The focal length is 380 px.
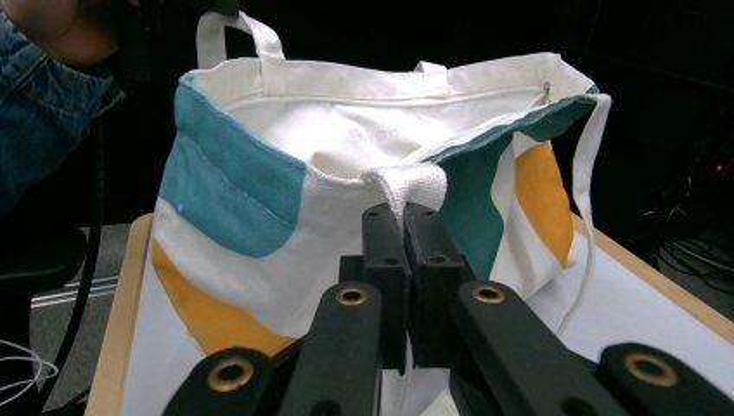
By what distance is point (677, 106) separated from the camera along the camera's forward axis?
124.5cm

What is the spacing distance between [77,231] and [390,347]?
437 mm

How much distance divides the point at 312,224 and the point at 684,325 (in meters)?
0.408

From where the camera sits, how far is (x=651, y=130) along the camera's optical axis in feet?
4.286

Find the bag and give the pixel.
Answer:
(286,252)

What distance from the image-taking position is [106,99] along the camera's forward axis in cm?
36.4

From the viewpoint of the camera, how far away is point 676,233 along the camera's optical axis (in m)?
1.672

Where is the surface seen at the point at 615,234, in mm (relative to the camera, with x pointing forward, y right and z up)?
(1520, 1013, -110)

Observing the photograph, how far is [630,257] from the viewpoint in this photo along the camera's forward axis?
18.65 inches

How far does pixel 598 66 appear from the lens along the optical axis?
4.147 ft

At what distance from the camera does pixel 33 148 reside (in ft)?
1.098

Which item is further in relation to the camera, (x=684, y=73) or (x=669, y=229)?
(x=669, y=229)

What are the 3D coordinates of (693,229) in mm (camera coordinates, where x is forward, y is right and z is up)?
(1704, 1493, -100)

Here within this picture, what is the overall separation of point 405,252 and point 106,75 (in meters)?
0.382

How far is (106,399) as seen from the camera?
0.891ft

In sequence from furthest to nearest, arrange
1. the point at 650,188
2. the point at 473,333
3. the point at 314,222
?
1. the point at 650,188
2. the point at 314,222
3. the point at 473,333

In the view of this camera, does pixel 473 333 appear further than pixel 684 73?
No

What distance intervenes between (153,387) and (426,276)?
288 mm
